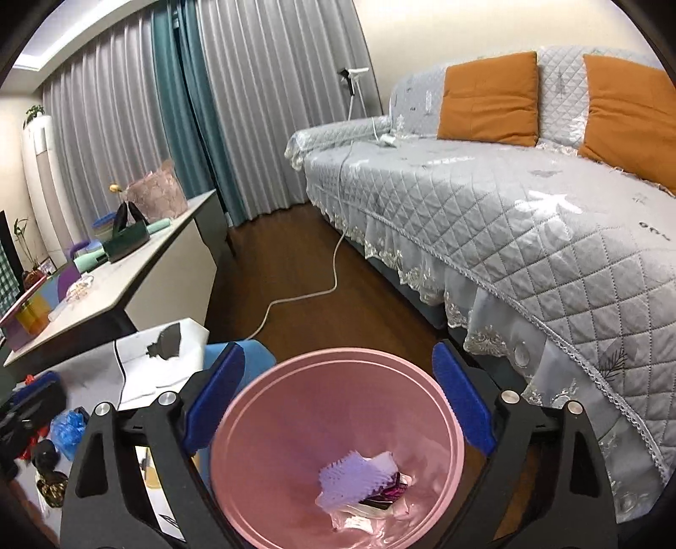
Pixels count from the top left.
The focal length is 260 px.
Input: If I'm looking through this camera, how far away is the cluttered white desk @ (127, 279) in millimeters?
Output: 326 millimetres
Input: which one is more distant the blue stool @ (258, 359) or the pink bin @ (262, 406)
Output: the blue stool
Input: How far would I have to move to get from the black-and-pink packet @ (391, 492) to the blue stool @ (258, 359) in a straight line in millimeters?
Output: 325 millimetres
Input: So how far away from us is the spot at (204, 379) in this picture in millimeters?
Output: 82 millimetres
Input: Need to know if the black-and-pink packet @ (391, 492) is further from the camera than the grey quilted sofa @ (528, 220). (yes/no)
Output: yes
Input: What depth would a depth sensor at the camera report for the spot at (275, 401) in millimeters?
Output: 296 millimetres
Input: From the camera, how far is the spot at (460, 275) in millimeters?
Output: 403 millimetres
